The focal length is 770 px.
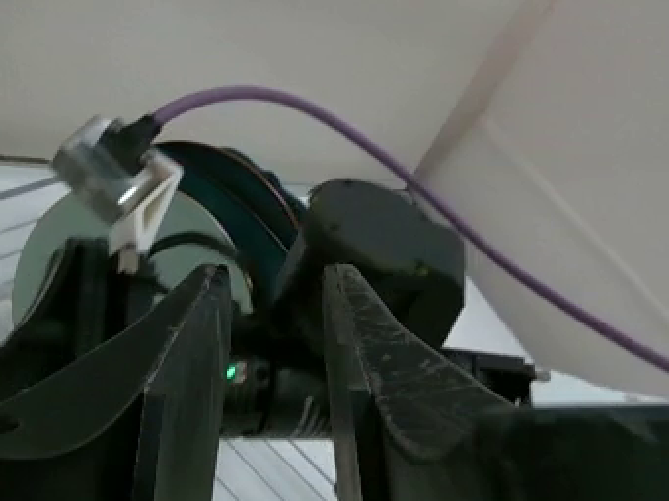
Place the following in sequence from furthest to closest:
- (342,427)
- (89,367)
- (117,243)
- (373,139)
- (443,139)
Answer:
1. (443,139)
2. (373,139)
3. (117,243)
4. (342,427)
5. (89,367)

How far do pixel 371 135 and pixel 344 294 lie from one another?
92.1 cm

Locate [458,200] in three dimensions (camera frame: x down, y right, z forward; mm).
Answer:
(-75, 181, 1137)

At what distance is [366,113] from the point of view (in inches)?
39.03

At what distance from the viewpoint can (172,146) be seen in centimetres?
53.2

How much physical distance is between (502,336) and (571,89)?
329 millimetres

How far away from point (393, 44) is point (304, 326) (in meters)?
0.666

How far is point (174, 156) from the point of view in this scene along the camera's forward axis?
1.736ft

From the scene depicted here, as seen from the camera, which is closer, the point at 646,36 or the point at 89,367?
the point at 89,367

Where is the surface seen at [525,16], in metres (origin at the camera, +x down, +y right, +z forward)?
(-0.310, 0.253, 1.010)

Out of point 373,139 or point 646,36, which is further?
point 373,139

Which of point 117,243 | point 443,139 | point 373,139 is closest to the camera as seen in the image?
point 117,243

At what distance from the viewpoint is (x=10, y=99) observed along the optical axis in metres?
0.698

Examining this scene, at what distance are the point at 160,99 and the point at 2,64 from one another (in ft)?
0.560

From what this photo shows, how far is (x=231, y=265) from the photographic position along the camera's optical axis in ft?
1.623

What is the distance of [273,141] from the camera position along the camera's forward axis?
0.933m

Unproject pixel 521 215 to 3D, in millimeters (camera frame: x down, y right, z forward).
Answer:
(-48, 254, 1060)

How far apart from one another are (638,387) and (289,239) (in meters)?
0.603

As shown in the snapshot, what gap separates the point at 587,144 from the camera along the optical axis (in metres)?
0.985

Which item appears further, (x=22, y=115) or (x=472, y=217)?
(x=472, y=217)

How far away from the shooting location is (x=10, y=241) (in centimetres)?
66.3

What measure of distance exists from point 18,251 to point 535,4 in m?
0.715

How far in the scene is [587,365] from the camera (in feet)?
3.239
